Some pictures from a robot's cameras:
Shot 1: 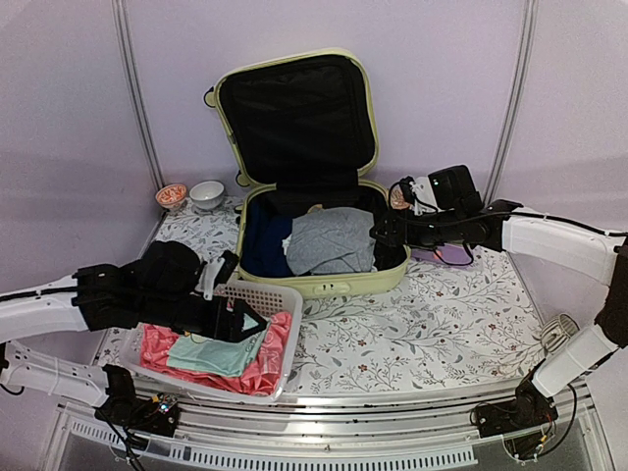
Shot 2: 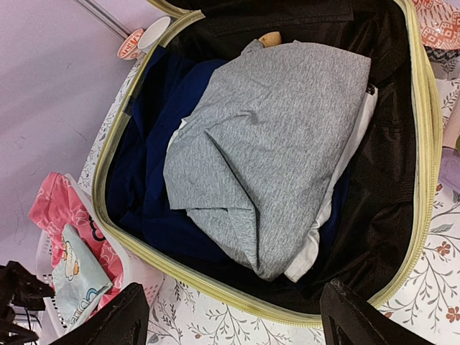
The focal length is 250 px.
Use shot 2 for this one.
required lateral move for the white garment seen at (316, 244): Right.
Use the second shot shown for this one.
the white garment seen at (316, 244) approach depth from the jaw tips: 0.09 m.
